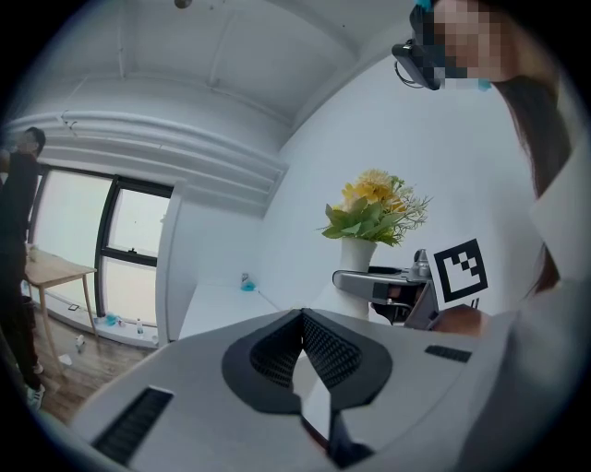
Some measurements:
Relative to the camera, pixel (213, 278) sits at a depth of 117 centimeters.
Relative to the camera, pixel (302, 107) sits at a depth of 148 centimeters.
Relative to the camera, pixel (277, 159) sits at a depth of 112 centimeters.
Relative to the camera, pixel (170, 259) sits at a depth of 97 centimeters.
